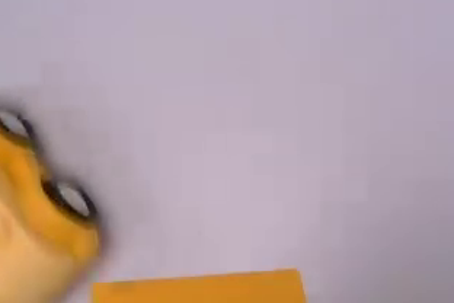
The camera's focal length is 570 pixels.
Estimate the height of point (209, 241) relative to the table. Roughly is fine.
~0 centimeters.
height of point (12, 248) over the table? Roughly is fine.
~4 centimeters.
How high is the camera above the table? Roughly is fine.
~22 centimeters.
